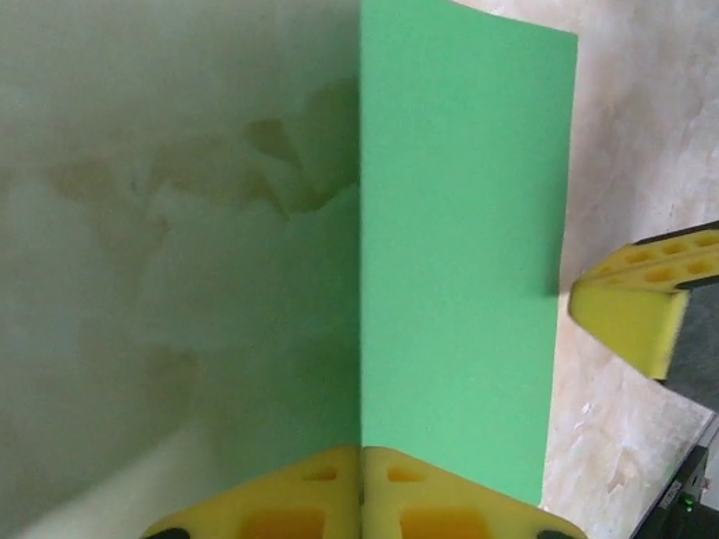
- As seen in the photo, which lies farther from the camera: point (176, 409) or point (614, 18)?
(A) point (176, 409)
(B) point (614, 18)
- (B) point (614, 18)
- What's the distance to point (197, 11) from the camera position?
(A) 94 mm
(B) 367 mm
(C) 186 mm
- (A) 94 mm
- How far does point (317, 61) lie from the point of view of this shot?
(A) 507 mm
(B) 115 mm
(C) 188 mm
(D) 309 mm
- (B) 115 mm
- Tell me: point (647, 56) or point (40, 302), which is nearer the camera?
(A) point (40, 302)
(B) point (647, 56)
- (A) point (40, 302)
